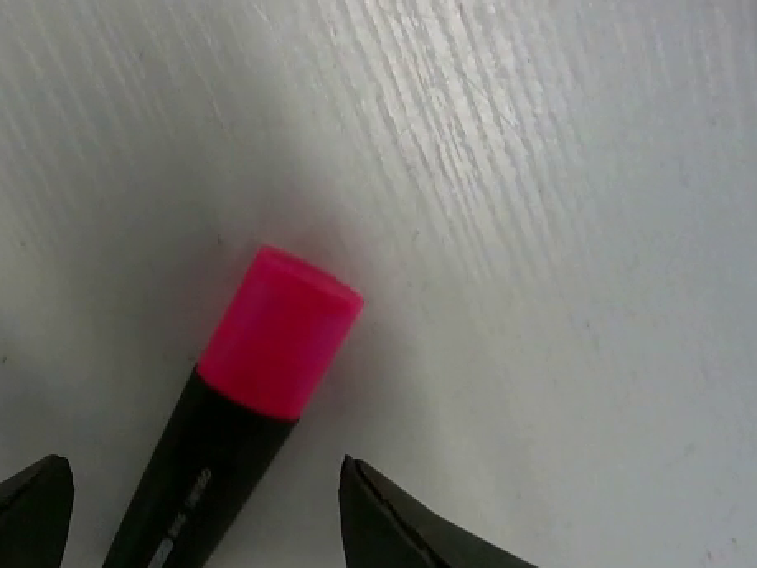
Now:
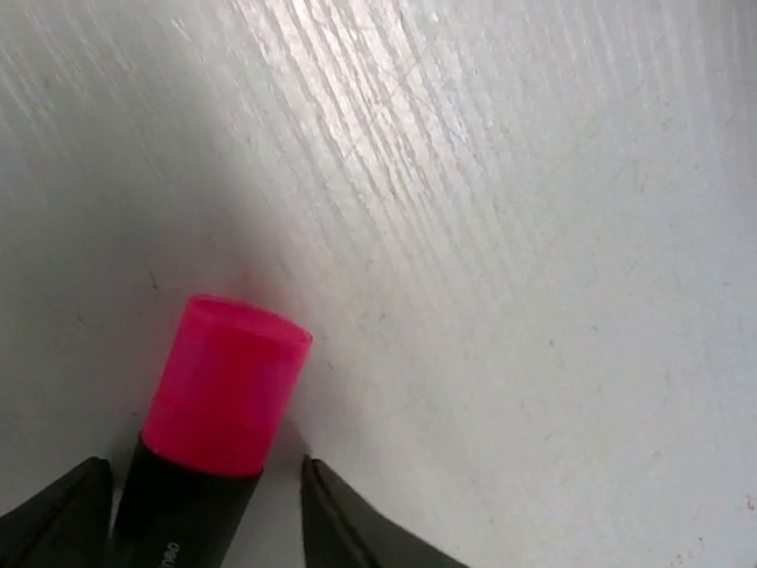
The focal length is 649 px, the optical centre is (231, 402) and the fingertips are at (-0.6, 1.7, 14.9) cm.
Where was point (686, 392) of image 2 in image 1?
[724, 387]
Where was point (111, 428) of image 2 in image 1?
[167, 371]
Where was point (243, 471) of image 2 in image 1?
[284, 413]
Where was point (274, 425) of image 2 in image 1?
[321, 371]
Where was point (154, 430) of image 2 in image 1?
[209, 361]
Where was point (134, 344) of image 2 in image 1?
[199, 292]
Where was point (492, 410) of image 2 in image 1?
[526, 384]
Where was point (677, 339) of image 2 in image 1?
[715, 332]
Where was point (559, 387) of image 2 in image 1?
[594, 369]
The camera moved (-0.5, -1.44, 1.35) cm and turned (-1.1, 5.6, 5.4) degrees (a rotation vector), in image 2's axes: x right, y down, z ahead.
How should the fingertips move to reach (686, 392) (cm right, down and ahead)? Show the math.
Match in image 1: (724, 387)
Lens distortion: small
With the camera's turn undone = (724, 387) rotated by (1.1, -5.6, -5.4) degrees = (627, 335)
Disparity in x = 627 - 686 = -59 px
Pixels from centre = 627 - 231 = 396 px
Depth = (focal length * move right - pixels from centre * move ahead) / disparity = (649 * (-0.5) - 396 * 1.35) / (-59) = (-324.5 - 534.6) / (-59) = -859.1 / (-59) = 14.6 cm
Right of the camera: about 10.4 cm
Down from the camera: about -0.2 cm
From the fingertips = (right, down, depth) - fingertips = (10.4, -0.2, 14.6) - (-0.6, 1.7, 14.9) = (11.0, -1.9, -0.3) cm
Is that point where the fingertips would close? no
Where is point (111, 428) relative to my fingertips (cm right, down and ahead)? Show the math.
Match in image 1: (167, 371)
Lens distortion: small
With the camera's turn undone = (167, 371) rotated by (1.1, -5.6, -5.4) degrees = (99, 367)
Disparity in y = 367 - 428 = -61 px
Pixels from centre = 367 - 402 = -35 px
Depth = (focal length * move down - pixels from centre * move ahead) / disparity = (649 * (-1.44) - (-35) * 1.35) / (-61) = (-934.56 - (-47.25)) / (-61) = -887.31 / (-61) = 14.5 cm
Right of the camera = (x - centre x) * depth / focal length = (111 - 231) * 14.5 / 649 = -2.7 cm
Down from the camera = (y - centre y) * depth / focal length = (428 - 402) * 14.5 / 649 = 0.6 cm
From the fingertips = (right, down, depth) - fingertips = (-2.7, 0.6, 14.5) - (-0.6, 1.7, 14.9) = (-2.1, -1.1, -0.4) cm
Is that point where the fingertips would close? maybe
